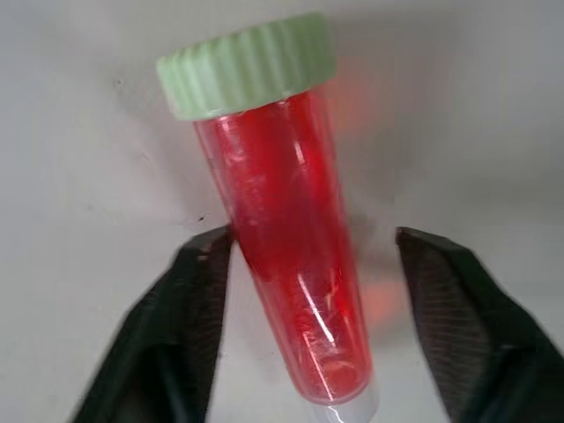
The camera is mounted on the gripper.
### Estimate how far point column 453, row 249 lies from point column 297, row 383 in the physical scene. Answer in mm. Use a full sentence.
The Euclidean distance from point column 297, row 383 to point column 453, row 249 measures 73 mm.

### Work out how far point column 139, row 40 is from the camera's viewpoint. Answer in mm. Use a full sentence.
The camera is separated from point column 139, row 40 by 82 mm.

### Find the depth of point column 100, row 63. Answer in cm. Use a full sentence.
From where the picture was taken, point column 100, row 63 is about 8.3 cm away.

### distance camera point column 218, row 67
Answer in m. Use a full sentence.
The range from the camera to point column 218, row 67 is 0.064 m.

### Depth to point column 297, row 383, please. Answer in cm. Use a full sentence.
In camera coordinates, point column 297, row 383 has a depth of 11.8 cm.

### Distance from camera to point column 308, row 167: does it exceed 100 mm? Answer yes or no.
No

